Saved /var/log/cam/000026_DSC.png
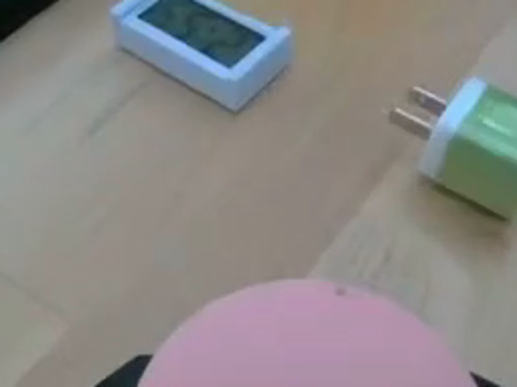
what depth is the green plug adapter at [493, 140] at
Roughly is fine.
0.20 m.

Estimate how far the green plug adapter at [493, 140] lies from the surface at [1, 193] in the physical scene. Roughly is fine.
0.16 m.

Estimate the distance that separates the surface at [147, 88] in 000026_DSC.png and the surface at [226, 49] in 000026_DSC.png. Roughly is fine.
0.03 m.

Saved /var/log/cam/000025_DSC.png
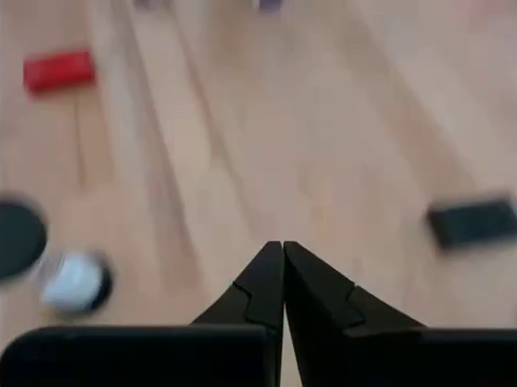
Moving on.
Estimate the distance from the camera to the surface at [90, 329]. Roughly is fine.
0.03 m.

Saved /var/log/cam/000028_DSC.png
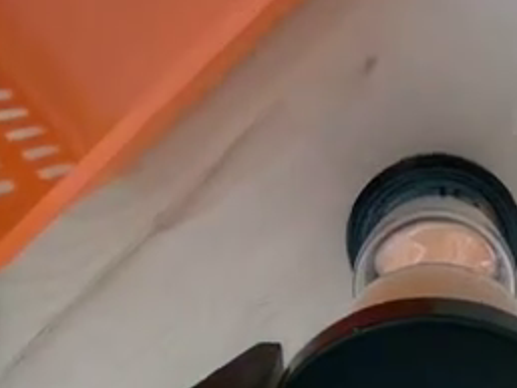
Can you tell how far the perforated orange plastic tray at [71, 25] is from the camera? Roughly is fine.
0.20 m.

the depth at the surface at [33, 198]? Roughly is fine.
0.18 m.

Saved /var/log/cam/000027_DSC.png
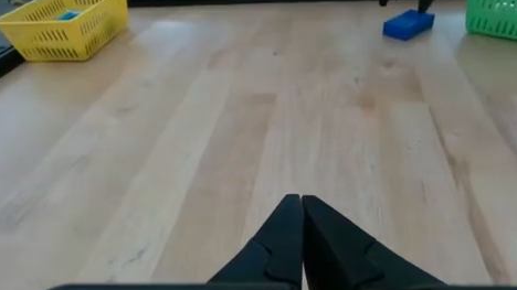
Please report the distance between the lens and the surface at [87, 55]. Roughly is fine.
0.46 m.

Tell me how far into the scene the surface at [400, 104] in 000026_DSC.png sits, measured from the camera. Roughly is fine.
0.25 m.

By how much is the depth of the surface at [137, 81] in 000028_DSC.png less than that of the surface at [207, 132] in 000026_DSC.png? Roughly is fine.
0.04 m.

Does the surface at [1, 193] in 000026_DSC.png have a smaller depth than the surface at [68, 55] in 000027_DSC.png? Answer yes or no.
Yes.

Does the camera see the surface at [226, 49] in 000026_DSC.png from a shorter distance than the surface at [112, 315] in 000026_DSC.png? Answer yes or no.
No.

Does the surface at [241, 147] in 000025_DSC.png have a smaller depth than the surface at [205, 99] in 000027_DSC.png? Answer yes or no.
Yes.

